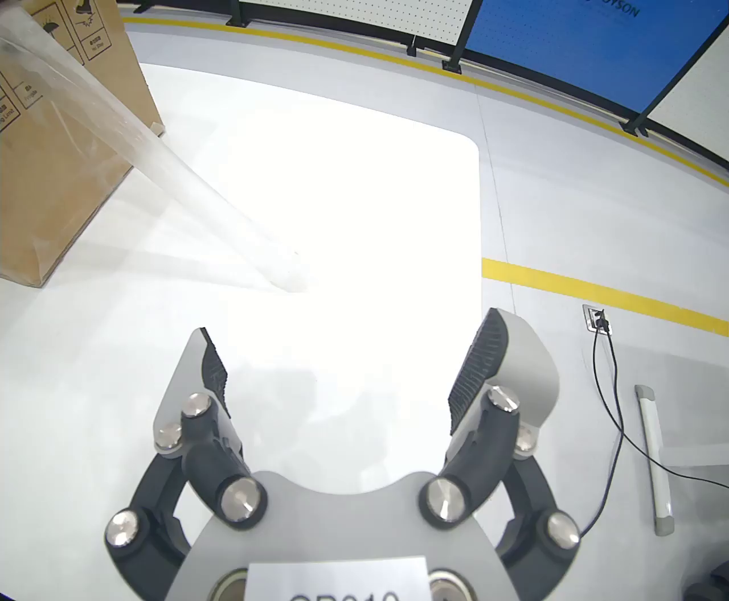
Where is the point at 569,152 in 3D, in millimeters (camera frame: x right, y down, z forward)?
(1268, -884, 1533)

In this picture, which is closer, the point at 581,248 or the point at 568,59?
the point at 581,248

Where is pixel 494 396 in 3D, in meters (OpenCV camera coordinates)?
(0.037, 0.026, 0.073)

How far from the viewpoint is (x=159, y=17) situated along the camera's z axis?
5.075 feet

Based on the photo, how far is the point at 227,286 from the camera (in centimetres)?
24.6

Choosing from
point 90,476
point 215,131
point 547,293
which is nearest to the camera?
point 90,476

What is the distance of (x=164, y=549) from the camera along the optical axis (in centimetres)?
6.1

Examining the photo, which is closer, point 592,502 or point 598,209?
point 592,502

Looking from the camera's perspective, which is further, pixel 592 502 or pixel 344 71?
pixel 344 71

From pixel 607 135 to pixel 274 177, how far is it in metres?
2.501

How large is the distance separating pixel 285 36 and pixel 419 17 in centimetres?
86.9

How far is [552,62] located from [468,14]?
694mm

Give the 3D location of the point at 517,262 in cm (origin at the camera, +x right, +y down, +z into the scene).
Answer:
(63.5, -14.5, 106.9)

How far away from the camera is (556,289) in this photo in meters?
1.047

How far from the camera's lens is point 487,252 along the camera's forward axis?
1.088 metres

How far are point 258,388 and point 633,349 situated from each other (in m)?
1.401

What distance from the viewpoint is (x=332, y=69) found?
1.497 m

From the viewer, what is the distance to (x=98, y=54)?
0.211m

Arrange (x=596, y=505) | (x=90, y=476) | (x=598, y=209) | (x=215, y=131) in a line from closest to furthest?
1. (x=90, y=476)
2. (x=215, y=131)
3. (x=596, y=505)
4. (x=598, y=209)

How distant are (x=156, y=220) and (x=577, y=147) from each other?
7.233 feet

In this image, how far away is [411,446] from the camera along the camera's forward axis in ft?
0.688

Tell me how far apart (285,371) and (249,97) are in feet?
1.256

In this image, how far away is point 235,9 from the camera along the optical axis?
5.192ft
